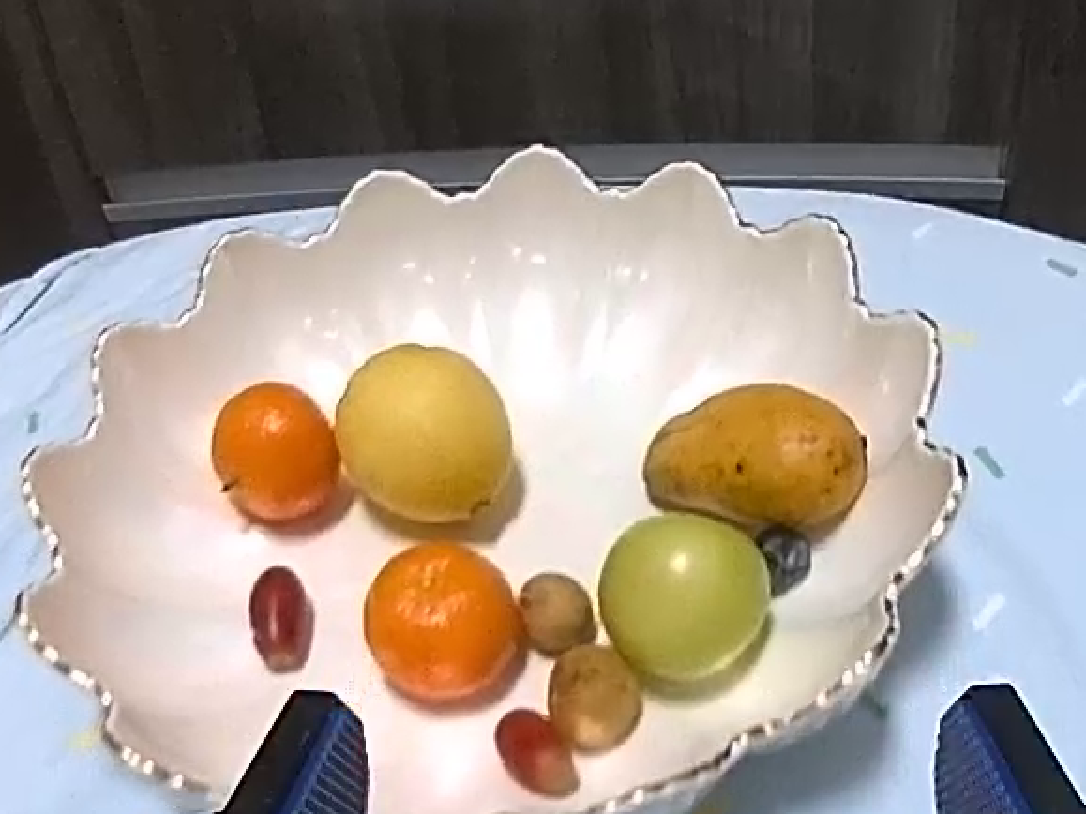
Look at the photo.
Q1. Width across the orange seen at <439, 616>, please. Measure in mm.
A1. about 44 mm

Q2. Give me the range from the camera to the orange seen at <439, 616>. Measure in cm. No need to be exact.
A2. about 32 cm

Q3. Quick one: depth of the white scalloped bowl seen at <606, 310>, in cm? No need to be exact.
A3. about 44 cm

